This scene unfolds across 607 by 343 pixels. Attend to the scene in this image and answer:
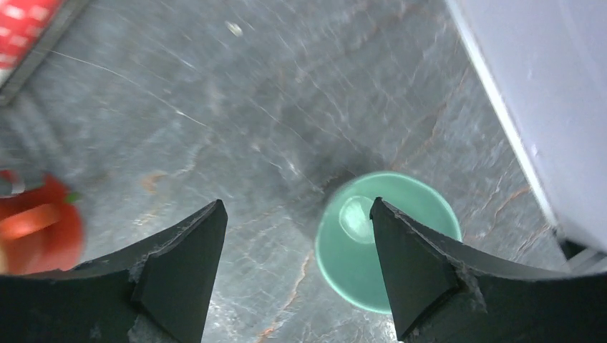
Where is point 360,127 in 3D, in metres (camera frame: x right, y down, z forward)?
(0.045, -0.035, 0.238)

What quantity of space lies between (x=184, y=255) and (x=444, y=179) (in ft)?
0.729

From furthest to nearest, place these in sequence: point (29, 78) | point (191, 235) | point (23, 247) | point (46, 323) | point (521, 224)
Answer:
point (521, 224), point (29, 78), point (23, 247), point (191, 235), point (46, 323)

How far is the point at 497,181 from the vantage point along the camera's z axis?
0.849 ft

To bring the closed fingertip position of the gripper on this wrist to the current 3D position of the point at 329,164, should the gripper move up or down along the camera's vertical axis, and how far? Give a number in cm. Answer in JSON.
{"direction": "up", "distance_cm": 2.3}

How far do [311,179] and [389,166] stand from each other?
63mm

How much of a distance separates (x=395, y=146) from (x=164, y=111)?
0.570 feet

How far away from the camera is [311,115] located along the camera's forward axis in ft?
0.761

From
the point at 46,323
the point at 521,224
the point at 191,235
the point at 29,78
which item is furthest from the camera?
the point at 521,224

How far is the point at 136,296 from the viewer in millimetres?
64

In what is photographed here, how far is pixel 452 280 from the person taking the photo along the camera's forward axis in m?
0.067

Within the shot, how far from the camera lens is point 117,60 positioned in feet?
0.690

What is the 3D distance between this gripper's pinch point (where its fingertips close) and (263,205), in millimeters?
90

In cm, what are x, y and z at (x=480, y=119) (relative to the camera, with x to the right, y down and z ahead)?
(14.6, -4.3, 25.1)

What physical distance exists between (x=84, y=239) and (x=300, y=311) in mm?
171

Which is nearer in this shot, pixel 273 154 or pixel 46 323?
pixel 46 323

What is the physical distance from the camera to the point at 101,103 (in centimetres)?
21.2

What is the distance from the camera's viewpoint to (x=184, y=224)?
0.112 metres

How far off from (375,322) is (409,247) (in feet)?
0.645

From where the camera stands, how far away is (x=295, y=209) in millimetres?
238

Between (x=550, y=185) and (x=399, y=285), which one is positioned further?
(x=550, y=185)

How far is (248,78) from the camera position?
223 mm

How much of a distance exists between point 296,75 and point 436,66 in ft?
0.362

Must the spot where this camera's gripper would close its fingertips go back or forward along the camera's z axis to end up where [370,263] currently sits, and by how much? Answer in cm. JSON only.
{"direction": "forward", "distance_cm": 6.5}

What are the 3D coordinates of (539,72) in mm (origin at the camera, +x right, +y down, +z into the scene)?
(187, -79, 241)

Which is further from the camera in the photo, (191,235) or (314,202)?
(314,202)

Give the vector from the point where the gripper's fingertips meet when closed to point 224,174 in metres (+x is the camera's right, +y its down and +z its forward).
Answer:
(-0.056, -0.016, 0.079)
